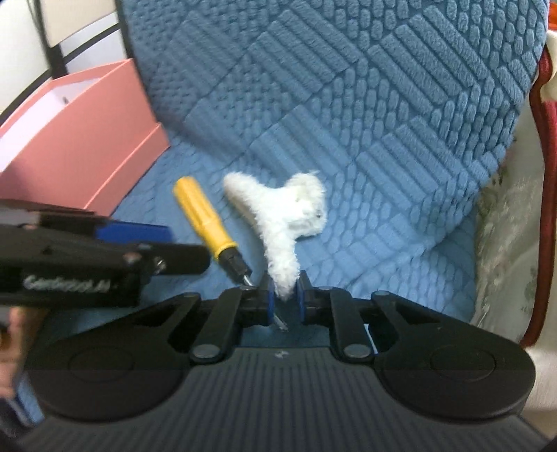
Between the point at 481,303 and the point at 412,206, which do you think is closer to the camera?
the point at 481,303

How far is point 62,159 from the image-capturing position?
0.507 ft

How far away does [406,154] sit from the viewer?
7.27 inches

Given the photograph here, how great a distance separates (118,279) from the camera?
8.1 cm

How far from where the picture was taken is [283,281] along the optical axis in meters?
0.126

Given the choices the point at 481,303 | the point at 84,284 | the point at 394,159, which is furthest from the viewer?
the point at 394,159

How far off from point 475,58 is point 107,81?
11.44 inches

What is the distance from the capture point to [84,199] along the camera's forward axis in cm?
18.8

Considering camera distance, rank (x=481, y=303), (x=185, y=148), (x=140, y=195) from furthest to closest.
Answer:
1. (x=185, y=148)
2. (x=140, y=195)
3. (x=481, y=303)

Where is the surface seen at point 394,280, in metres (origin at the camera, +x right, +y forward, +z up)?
(0.081, 0.166, -0.047)

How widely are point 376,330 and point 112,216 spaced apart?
0.806ft

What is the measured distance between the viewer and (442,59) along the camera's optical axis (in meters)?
0.126

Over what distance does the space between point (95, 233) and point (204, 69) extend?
6.33 inches

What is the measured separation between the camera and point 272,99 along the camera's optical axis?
0.200 m

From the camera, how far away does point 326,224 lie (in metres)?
0.197

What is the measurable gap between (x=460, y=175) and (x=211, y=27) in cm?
23.4

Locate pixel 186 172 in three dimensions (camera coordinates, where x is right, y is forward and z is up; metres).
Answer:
(-0.093, 0.244, 0.041)

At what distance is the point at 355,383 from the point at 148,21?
0.932 feet

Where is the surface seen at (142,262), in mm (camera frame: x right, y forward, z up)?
(-55, 92, -20)

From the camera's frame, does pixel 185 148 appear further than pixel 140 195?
Yes

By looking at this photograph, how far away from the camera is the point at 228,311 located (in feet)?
0.258

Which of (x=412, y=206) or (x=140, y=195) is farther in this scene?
(x=140, y=195)

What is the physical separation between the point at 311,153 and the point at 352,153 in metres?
0.035
